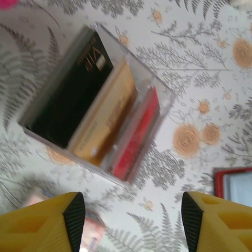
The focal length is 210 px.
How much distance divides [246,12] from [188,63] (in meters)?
0.15

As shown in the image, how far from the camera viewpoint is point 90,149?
167mm

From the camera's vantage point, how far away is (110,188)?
0.723ft

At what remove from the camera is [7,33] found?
196 millimetres

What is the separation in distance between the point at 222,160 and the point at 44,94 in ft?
0.81

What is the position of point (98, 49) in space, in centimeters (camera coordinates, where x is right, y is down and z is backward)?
(-2.1, -5.9, -15.8)

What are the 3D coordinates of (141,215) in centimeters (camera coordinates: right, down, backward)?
(1.8, 10.2, -23.1)

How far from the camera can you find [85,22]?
8.83 inches

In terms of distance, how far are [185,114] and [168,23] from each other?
121 millimetres

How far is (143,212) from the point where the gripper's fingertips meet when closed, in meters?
0.15

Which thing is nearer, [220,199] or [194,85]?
[220,199]

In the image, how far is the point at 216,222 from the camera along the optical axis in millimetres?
63

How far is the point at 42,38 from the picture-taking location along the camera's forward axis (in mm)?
207

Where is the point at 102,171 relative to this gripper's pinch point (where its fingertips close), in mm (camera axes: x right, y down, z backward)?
(-22, 3, -75)

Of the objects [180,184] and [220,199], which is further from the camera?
[180,184]

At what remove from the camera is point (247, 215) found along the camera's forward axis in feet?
0.22

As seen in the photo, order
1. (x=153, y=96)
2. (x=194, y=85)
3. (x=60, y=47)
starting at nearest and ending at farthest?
(x=153, y=96), (x=60, y=47), (x=194, y=85)

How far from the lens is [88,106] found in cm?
16.6

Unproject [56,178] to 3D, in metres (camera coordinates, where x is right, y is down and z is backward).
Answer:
(-0.069, 0.051, -0.202)

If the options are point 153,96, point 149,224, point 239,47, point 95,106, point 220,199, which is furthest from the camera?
point 239,47

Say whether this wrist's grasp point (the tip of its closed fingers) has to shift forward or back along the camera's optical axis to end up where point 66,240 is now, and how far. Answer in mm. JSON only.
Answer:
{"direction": "back", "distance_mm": 23}

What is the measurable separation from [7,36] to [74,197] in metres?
0.18

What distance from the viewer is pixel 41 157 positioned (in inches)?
7.83

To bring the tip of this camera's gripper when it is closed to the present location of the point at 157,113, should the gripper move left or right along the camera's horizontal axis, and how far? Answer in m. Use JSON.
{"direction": "right", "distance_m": 0.030}

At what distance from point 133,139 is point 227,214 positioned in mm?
119

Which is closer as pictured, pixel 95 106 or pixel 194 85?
pixel 95 106

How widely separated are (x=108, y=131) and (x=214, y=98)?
175mm
